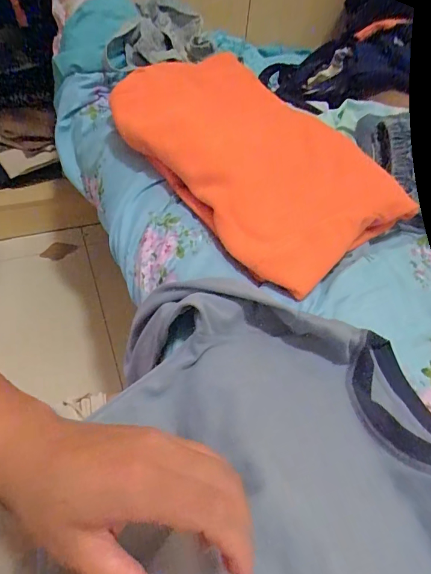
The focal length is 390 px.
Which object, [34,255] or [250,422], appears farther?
[34,255]

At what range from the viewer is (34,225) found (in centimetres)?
112.0

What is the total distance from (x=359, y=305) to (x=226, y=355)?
17.8cm

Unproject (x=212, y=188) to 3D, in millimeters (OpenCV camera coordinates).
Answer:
(-4, -122, 480)

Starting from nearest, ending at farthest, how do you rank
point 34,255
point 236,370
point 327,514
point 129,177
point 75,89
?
1. point 327,514
2. point 236,370
3. point 129,177
4. point 75,89
5. point 34,255

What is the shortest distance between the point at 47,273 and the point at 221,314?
0.888 meters

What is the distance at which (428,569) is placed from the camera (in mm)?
266

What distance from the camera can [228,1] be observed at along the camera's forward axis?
0.848m

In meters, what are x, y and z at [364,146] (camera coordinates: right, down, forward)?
(0.222, -0.209, 0.579)

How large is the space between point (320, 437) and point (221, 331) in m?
0.127

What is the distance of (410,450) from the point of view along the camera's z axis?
1.035 ft

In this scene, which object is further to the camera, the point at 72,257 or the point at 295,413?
the point at 72,257

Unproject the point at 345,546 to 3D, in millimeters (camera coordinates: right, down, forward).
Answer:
(89, 177, 265)

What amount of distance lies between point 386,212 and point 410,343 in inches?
6.89

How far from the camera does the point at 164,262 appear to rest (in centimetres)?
46.6

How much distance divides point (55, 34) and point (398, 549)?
38.09 inches

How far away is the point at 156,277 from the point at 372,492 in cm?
30.2

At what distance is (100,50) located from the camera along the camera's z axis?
0.713 meters

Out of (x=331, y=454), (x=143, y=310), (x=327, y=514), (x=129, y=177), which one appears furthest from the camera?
(x=129, y=177)

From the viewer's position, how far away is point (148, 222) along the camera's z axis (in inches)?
19.91

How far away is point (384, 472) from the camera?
0.310m

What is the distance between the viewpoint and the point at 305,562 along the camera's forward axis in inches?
9.83

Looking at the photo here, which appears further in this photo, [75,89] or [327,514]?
[75,89]
